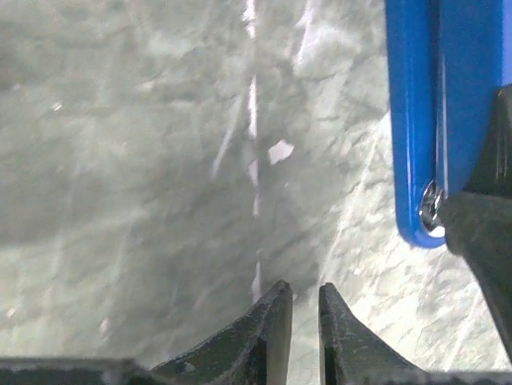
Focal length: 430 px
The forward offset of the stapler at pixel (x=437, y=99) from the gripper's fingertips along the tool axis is 0.047 meters.
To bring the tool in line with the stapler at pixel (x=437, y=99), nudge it right.
